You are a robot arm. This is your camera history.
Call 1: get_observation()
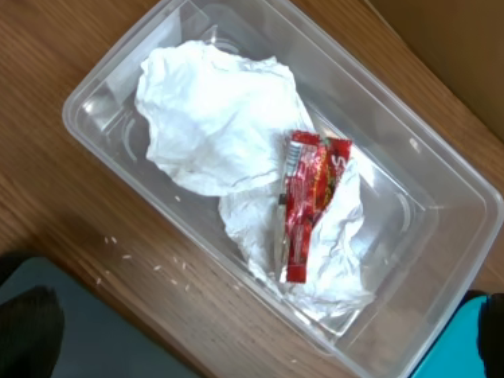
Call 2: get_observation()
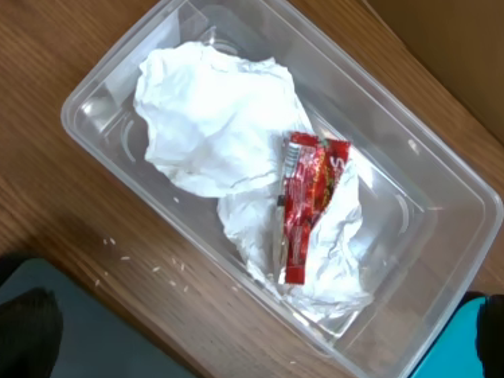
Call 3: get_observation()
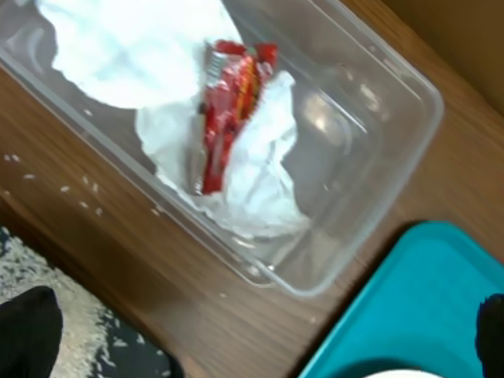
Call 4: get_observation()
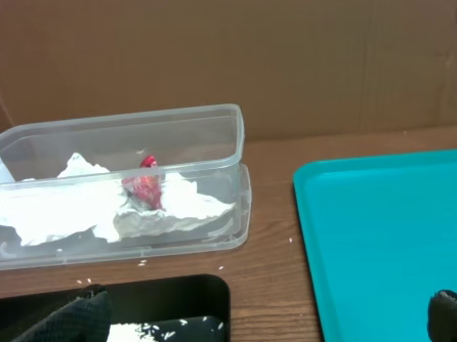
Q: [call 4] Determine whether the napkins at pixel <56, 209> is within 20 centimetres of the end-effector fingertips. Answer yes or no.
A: No.
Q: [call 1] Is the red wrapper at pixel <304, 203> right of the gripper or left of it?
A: That's right.
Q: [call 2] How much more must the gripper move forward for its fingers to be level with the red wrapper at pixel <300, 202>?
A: 26.0 centimetres along the approach axis.
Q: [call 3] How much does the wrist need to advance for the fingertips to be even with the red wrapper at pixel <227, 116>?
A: Something like 25.7 centimetres.
